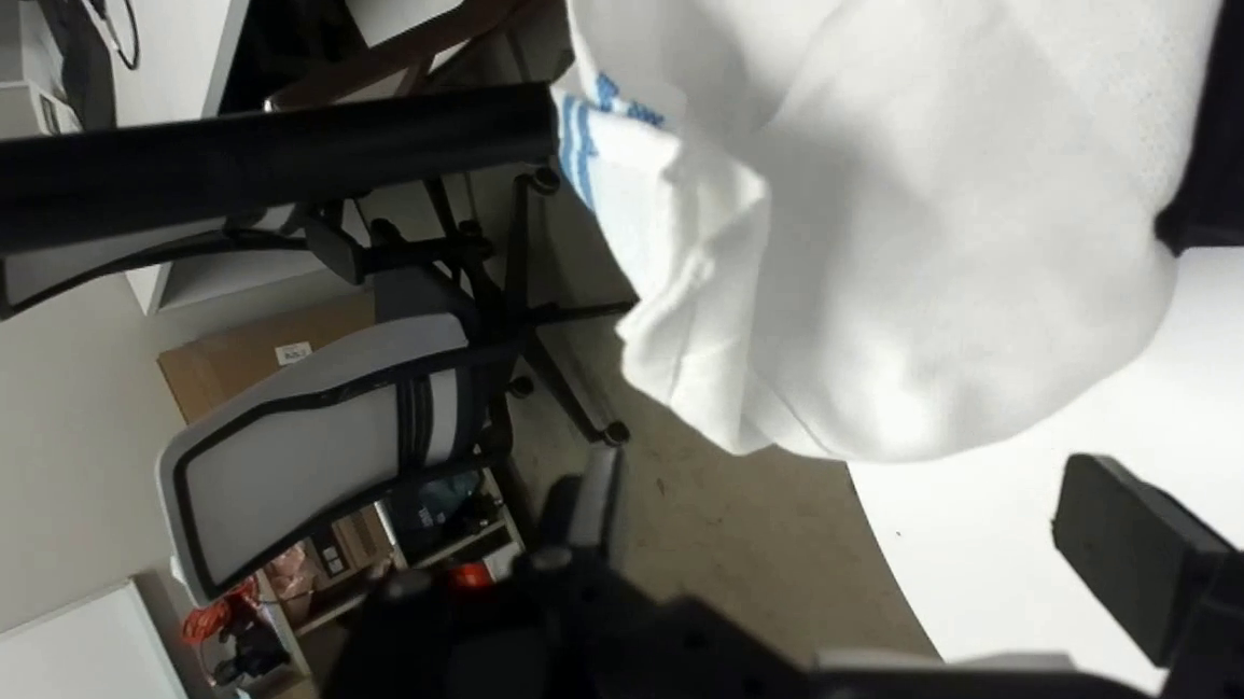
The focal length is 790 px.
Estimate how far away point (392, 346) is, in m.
1.496
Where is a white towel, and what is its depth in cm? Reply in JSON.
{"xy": [874, 173], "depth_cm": 18.2}
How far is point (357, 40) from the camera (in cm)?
159.7
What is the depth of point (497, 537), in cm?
247.9
